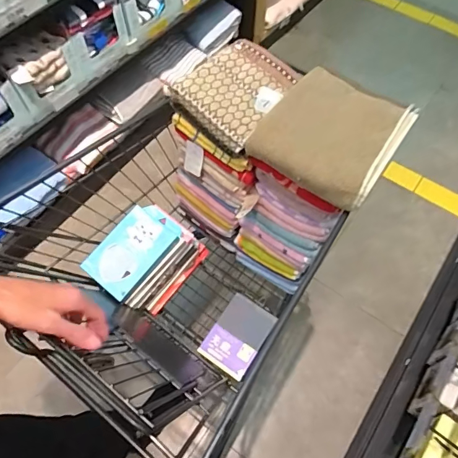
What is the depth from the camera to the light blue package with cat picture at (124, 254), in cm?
82.8
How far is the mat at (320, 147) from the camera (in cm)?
67.4
